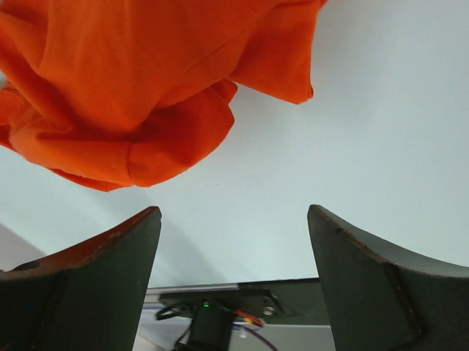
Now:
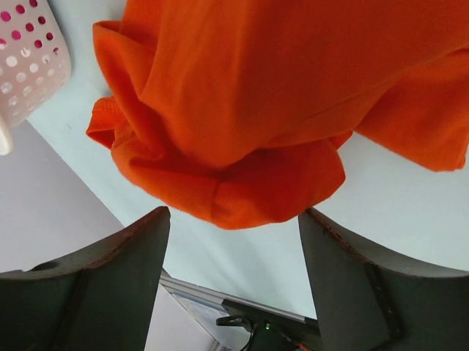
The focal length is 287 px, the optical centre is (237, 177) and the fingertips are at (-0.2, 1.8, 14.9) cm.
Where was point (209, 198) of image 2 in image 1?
[124, 158]
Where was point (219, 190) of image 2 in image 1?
[132, 150]
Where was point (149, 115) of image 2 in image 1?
[49, 89]
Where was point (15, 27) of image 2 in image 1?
out of view
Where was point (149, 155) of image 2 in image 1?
[57, 129]
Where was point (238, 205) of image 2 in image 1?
[152, 159]
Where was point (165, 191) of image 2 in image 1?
[80, 159]
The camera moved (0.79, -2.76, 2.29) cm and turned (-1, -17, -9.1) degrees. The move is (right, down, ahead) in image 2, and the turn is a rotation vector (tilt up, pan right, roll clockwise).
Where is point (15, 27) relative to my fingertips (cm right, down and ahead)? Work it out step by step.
In image 1: out of view, so can't triangulate
Depth ≈ 19.6 cm
Right of the camera ≈ -15.3 cm
Down from the camera ≈ -10.4 cm
From the fingertips = (right, down, depth) - fingertips = (-15.3, -10.4, 19.6) - (-0.2, 1.8, 14.9) = (-15.1, -12.2, 4.7) cm
Is that point where the fingertips would close? no
